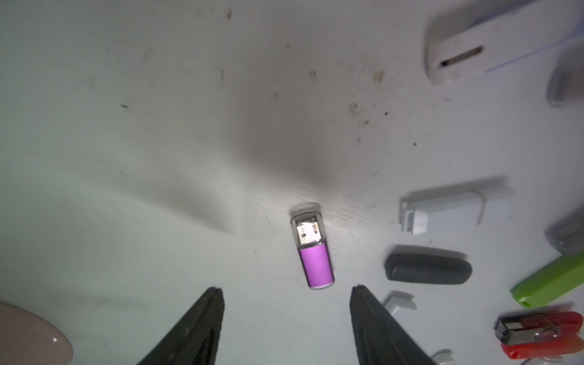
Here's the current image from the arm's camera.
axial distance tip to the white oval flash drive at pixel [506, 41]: 1 inch
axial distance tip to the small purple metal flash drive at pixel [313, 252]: 1 inch
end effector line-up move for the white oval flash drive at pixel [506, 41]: right 3 inches, up 4 inches
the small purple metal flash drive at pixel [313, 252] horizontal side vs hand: right
